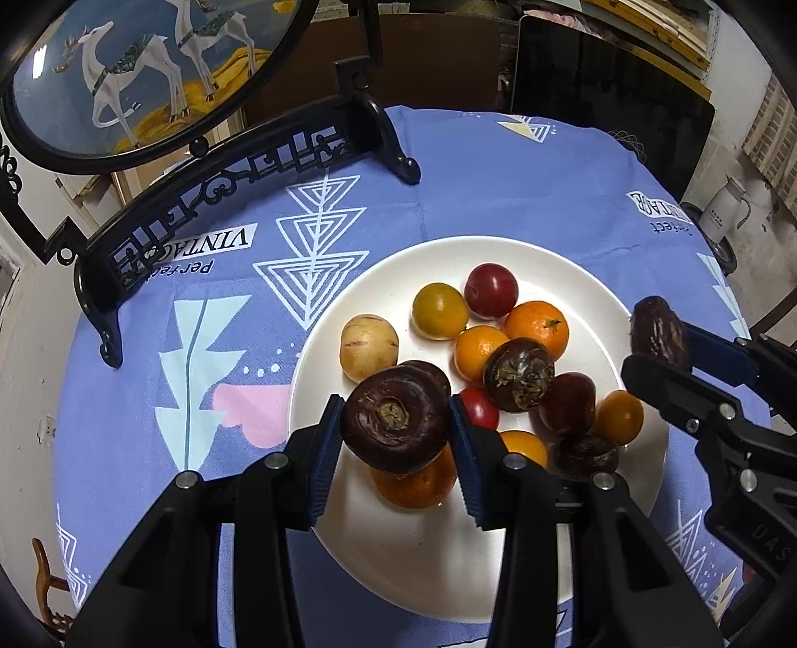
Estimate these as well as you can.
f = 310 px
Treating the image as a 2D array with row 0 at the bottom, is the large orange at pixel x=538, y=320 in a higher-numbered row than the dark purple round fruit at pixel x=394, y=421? Yes.
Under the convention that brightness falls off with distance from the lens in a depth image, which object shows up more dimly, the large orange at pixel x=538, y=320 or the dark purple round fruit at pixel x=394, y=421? The large orange.
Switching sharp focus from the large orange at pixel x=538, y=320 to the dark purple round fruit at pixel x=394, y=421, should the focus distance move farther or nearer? Nearer.
